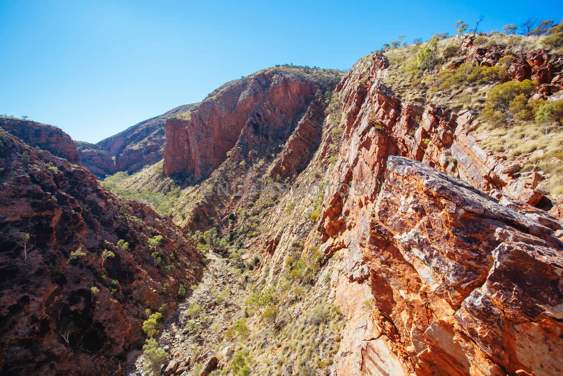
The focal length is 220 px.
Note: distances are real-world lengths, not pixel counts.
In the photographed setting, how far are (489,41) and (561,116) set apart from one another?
16.0 m

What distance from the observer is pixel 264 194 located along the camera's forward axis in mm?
52406

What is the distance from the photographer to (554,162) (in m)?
11.3

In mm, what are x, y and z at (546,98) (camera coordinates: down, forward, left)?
(-6183, 15055, -18341)

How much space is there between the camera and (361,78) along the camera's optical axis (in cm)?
4653

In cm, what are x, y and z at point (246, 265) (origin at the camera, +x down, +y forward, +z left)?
(1407, 3956, 643)

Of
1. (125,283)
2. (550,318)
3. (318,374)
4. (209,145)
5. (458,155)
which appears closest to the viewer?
(550,318)

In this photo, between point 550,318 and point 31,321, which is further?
point 31,321

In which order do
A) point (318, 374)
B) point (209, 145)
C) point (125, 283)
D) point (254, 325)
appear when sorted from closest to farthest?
point (318, 374), point (254, 325), point (125, 283), point (209, 145)

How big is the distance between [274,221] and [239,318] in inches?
714

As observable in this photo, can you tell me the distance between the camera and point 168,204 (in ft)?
213

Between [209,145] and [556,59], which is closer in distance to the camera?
[556,59]

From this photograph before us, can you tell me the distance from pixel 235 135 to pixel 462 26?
59865mm

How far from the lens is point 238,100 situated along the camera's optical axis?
7725cm

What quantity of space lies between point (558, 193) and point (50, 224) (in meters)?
46.4

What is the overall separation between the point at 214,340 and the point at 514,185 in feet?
103

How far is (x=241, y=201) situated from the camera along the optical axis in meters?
54.4

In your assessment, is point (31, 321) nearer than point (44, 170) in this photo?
Yes

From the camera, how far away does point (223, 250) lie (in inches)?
1868

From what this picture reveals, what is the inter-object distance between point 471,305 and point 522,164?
11.1 meters

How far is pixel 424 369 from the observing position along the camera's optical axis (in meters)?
7.74

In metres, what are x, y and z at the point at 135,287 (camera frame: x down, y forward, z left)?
(13.78, 30.33, 20.28)

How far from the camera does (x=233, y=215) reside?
173 feet
